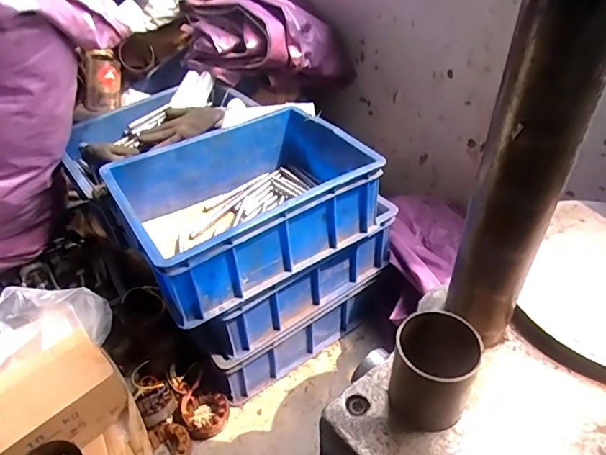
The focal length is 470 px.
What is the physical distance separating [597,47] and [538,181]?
0.101m

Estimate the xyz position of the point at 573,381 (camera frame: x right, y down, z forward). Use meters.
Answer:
(0.259, 0.147, 0.448)

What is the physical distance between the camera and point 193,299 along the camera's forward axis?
0.675 m

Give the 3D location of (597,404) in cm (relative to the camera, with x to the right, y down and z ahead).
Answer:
(27.0, 16.2, 42.9)

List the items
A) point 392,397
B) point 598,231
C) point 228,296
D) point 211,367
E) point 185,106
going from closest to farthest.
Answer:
point 392,397
point 598,231
point 228,296
point 211,367
point 185,106

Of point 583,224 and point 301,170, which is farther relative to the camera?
point 301,170

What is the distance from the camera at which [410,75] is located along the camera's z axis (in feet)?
3.725

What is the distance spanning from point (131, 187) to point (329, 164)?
1.188 ft

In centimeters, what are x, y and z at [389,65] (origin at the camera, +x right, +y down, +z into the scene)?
(22.0, -41.0, 119.0)

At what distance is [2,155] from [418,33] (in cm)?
88.7

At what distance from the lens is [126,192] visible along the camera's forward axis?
0.829 metres

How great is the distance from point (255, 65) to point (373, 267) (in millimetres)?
512

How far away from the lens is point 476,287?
440 millimetres

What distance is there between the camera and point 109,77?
4.044ft

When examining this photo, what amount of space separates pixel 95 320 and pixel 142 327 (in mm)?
107

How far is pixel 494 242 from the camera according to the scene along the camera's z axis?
0.404m

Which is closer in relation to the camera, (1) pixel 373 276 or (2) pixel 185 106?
(1) pixel 373 276

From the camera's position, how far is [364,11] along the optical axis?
118.1 centimetres

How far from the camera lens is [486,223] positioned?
0.396m

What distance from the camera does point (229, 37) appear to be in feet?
3.442

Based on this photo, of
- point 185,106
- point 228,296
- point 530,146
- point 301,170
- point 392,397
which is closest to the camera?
point 530,146

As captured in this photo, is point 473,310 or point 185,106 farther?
point 185,106

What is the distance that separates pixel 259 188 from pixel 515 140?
63.7 centimetres
